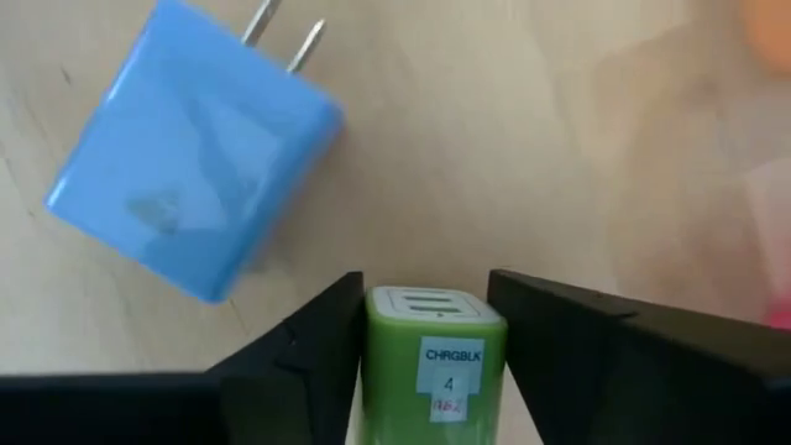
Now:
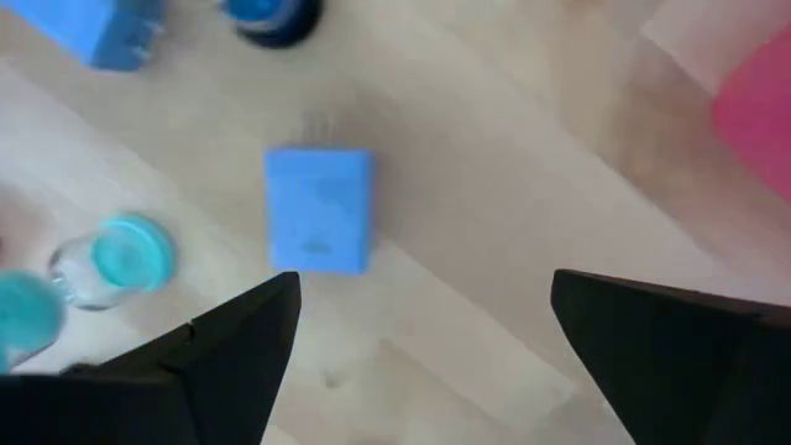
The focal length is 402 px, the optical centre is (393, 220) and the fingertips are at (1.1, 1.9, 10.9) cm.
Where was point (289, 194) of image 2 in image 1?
[159, 96]
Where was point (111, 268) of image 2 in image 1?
out of view
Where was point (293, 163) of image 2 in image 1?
[201, 48]
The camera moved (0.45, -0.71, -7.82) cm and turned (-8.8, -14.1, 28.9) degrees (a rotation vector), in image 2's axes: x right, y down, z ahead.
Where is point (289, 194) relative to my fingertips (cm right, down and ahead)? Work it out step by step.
Same point in image 1: (159, 96)
Lens distortion: small
With the camera's turn undone = (159, 96) rotated by (8.8, 14.1, -28.9) degrees = (227, 144)
Shift in x = 227 − 289 = -62 px
Pixels from centre = 227 − 393 = -166 px
Depth = (focal length × move right − pixels from centre × move ahead) / shift = (402 × 0.45 − (-166) × (-7.82)) / (-62) = (180.9 − 1298.12) / (-62) = -1117.22 / (-62) = 18.0 cm
Right of the camera = (x − centre x) × depth / focal length = (289 − 393) × 18.0 / 402 = -4.7 cm
Down from the camera = (y − centre y) × depth / focal length = (194 − 220) × 18.0 / 402 = -1.2 cm
Offset = (right, down, depth) − fingertips = (-4.7, -1.2, 18.0) − (1.1, 1.9, 10.9) = (-5.8, -3.1, 7.1) cm
If I closed now, would that point be between the fingertips? no
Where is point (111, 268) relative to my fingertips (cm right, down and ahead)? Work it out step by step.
Same point in image 1: out of view, so can't triangulate
Estimated depth ≈ 20.1 cm
Right of the camera = (x − centre x) × depth / focal length = (111 − 393) × 20.1 / 402 = -14.1 cm
Down from the camera = (y − centre y) × depth / focal length = (268 − 220) × 20.1 / 402 = 2.4 cm
Offset = (right, down, depth) − fingertips = (-14.1, 2.4, 20.1) − (1.1, 1.9, 10.9) = (-15.2, 0.5, 9.2) cm
If I closed now, would that point be between the fingertips? no
